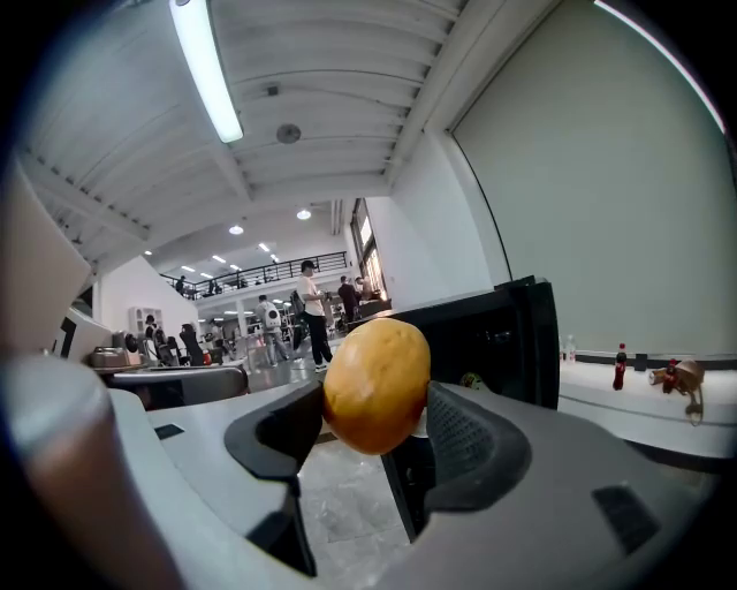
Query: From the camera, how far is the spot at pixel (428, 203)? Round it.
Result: 1.8 metres.
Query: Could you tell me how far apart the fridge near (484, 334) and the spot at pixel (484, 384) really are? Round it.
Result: 0.2 metres.
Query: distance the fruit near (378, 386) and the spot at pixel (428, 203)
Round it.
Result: 2.2 metres.
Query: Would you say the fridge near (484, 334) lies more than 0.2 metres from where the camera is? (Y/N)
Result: Y.
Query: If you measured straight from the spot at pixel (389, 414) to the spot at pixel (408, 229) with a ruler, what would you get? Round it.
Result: 2.6 metres.
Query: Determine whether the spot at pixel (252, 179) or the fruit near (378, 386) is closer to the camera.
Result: The fruit near (378, 386).
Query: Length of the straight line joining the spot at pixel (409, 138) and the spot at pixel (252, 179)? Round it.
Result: 2.1 metres.
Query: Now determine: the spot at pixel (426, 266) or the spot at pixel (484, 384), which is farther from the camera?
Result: The spot at pixel (426, 266).
